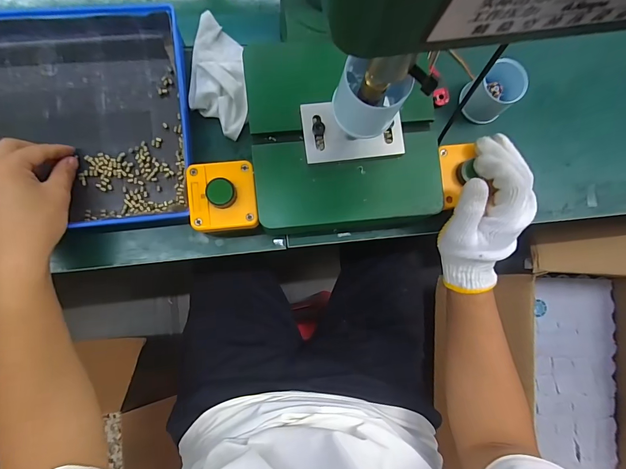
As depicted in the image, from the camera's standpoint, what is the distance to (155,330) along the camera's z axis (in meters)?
1.144

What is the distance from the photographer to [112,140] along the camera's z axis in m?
0.402

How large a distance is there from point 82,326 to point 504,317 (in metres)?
1.220

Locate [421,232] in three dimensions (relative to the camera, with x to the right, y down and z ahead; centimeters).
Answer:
(13.5, -0.1, 43.1)

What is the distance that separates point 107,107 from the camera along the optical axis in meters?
0.407

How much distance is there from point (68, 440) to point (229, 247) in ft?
0.822

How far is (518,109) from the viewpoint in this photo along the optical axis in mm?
451

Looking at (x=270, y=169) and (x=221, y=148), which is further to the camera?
(x=221, y=148)

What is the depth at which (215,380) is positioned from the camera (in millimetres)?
508

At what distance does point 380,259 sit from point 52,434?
1.612 feet

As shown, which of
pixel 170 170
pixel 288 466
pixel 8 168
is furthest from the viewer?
pixel 170 170

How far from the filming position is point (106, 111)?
40.6 cm

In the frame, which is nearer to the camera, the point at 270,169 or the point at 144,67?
the point at 270,169

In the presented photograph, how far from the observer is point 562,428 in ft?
3.211

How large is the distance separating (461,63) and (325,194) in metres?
0.257

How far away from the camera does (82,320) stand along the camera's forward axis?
1081mm

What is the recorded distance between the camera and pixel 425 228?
425 millimetres

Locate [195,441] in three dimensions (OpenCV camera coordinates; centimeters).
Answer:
(-17.1, 30.1, 48.2)

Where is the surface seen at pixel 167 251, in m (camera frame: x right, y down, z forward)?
(-0.170, 0.021, 0.399)

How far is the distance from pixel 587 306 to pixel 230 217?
3.885 feet

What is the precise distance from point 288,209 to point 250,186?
0.153 feet

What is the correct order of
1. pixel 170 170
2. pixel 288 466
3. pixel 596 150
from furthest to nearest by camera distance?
1. pixel 596 150
2. pixel 170 170
3. pixel 288 466

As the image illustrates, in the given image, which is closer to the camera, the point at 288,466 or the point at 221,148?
the point at 288,466
